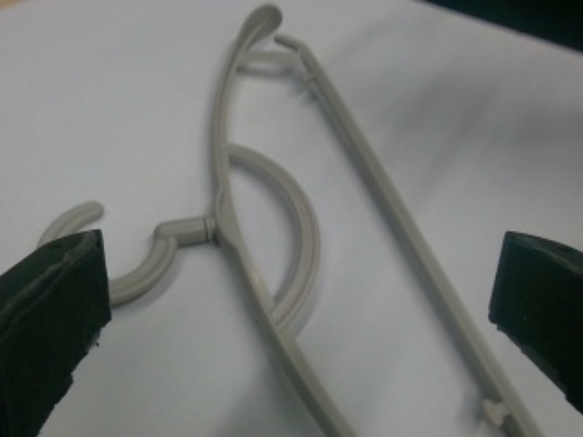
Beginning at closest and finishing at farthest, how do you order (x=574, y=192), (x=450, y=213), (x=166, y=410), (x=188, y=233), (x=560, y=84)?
(x=166, y=410), (x=188, y=233), (x=450, y=213), (x=574, y=192), (x=560, y=84)

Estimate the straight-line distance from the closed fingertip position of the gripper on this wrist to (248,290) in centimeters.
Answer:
8.8

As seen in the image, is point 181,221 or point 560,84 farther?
point 560,84

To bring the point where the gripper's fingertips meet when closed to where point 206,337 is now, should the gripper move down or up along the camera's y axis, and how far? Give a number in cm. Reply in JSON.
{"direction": "down", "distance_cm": 4.6}

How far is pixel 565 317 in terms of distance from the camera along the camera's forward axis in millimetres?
77

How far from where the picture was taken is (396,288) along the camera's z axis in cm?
21.0

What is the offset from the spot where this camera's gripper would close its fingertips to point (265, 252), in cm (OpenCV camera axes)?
(-1.6, 1.0, 9.6)

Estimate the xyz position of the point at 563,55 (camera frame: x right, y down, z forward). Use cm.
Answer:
(27.1, -16.3, 41.3)

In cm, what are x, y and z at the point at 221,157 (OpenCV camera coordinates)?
(-4.5, -3.8, 24.6)

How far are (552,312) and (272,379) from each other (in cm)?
11.9

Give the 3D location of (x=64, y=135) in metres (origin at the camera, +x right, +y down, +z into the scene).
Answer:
(-0.144, -0.053, 0.240)

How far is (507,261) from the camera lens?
3.47 inches

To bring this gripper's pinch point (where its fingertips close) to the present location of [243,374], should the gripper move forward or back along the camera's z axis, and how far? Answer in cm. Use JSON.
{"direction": "forward", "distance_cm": 5.5}

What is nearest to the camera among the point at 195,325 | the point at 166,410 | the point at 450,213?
the point at 166,410

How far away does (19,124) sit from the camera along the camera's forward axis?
0.240m

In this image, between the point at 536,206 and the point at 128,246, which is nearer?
the point at 128,246

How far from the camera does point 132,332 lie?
171mm

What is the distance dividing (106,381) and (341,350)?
10.2cm

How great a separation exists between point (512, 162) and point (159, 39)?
0.293 metres

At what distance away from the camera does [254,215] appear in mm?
224

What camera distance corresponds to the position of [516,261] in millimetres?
86

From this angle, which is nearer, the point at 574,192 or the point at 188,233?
the point at 188,233

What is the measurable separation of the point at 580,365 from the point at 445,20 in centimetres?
43.7

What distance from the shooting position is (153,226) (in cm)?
20.8

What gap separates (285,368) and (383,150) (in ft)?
0.549

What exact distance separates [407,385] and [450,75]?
281 mm

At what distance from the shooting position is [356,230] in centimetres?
22.9
